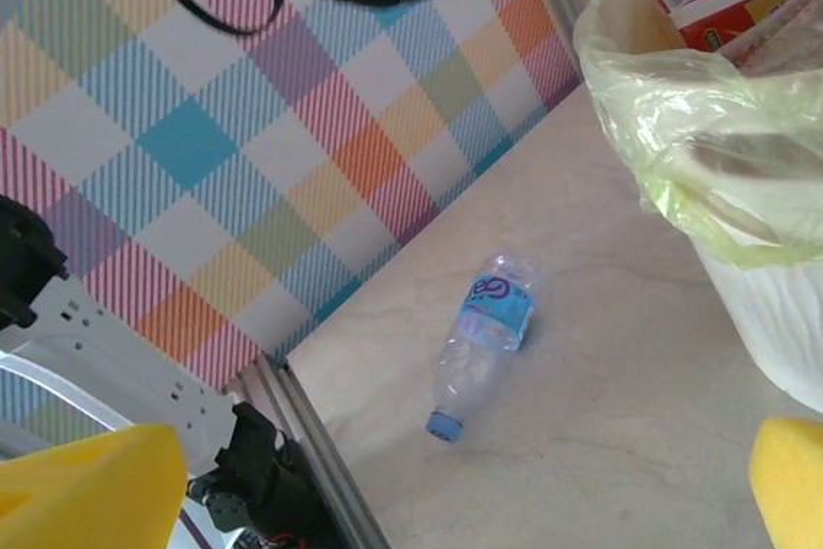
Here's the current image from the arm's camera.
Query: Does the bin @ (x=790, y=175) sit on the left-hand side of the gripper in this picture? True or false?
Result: False.
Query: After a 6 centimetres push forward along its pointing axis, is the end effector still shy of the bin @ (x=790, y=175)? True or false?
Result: True.
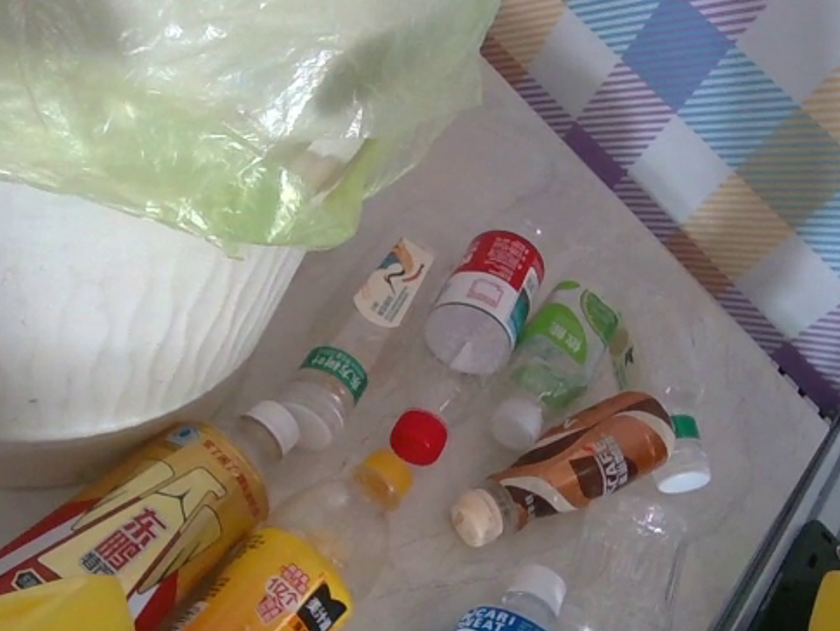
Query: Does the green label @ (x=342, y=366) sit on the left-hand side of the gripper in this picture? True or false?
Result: True.
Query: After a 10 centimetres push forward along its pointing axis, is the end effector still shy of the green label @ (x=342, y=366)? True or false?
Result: True.
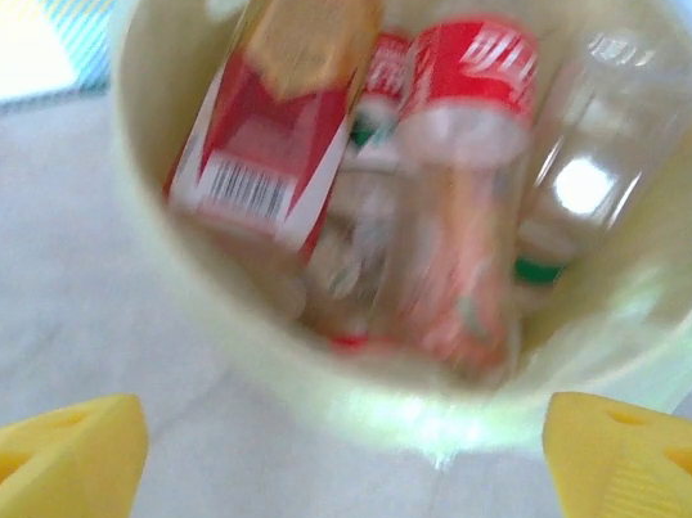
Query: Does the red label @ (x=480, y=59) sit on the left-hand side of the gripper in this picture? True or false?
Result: False.
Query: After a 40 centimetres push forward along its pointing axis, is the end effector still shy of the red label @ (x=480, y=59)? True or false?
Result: False.
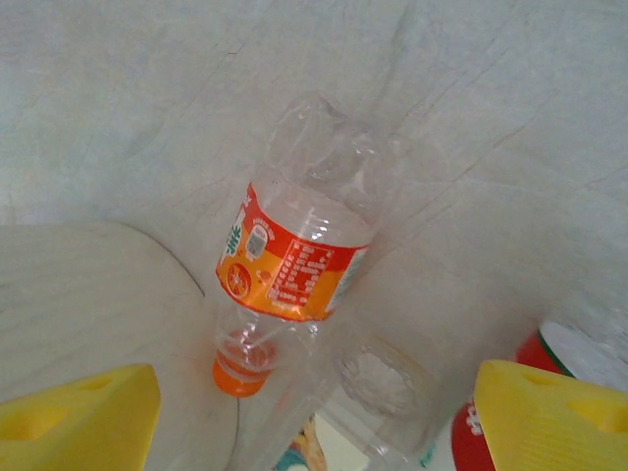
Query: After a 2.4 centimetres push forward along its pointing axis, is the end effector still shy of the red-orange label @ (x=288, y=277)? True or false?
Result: True.
